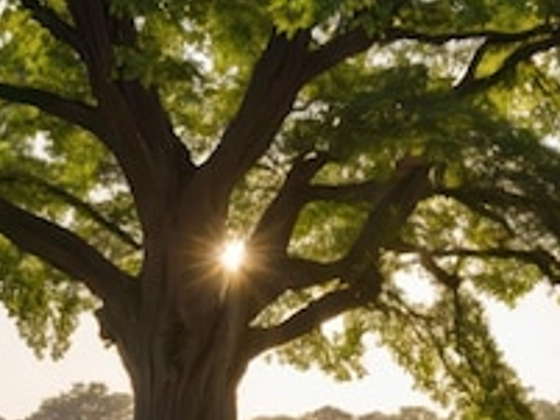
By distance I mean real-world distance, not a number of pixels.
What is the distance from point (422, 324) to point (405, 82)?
1219 centimetres

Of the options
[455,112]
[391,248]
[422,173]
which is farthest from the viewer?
[391,248]

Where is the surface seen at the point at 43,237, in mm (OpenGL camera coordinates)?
(-4343, -508, -23541)

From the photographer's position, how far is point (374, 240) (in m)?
21.9

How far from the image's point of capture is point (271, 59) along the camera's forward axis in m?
23.3

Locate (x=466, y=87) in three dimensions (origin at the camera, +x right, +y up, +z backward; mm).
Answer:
(3024, 1996, -21631)

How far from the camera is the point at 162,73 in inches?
774

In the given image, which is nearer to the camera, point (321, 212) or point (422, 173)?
point (422, 173)

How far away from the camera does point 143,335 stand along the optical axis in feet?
75.8

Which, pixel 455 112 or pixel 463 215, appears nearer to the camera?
pixel 455 112

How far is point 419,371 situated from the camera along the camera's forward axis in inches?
1154

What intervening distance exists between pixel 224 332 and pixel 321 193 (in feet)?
10.3

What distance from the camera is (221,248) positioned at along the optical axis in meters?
23.4

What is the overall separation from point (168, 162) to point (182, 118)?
3714mm

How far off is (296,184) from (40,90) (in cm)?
500

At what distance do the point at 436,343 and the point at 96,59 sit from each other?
10744 mm

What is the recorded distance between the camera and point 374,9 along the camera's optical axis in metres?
15.0

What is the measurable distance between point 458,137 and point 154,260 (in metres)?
7.43

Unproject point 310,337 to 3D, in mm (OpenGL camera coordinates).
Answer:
(715, -3052, -31015)

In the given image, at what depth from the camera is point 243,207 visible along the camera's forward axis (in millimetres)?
28792

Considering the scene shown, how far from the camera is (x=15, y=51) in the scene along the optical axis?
81.3 ft

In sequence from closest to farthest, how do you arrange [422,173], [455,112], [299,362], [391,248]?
[455,112]
[422,173]
[391,248]
[299,362]
